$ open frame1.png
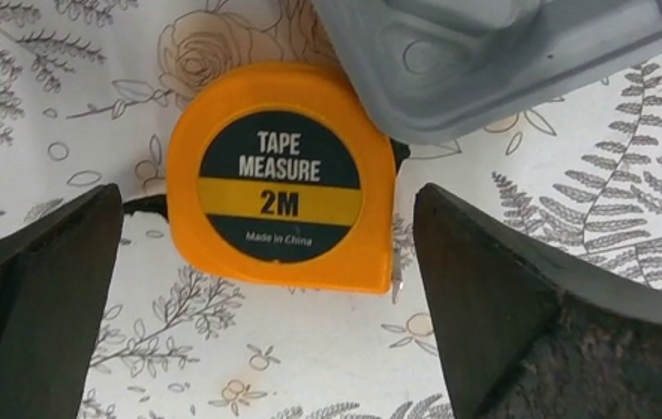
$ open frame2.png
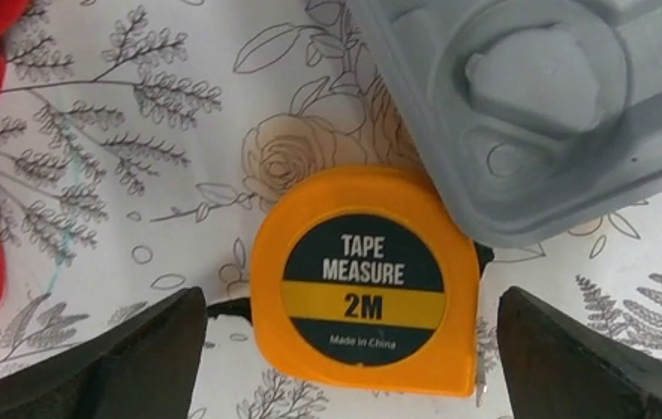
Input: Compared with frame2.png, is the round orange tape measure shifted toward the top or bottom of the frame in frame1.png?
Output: top
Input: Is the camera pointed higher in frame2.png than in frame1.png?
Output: yes
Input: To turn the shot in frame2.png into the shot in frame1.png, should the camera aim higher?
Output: no
